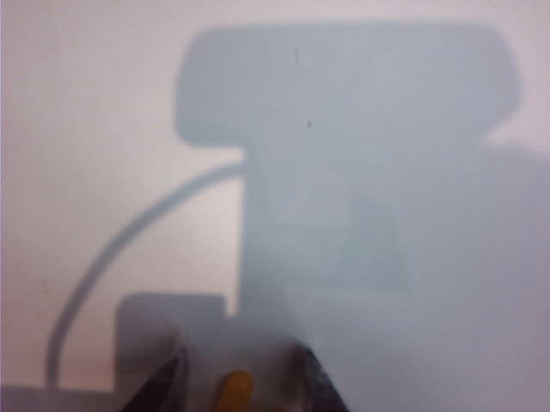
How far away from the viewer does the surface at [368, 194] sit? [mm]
The surface at [368, 194] sits about 96 mm away.
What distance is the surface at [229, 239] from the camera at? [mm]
Roughly 100 mm from the viewpoint.
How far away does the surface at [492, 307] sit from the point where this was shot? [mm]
It's 97 mm away.
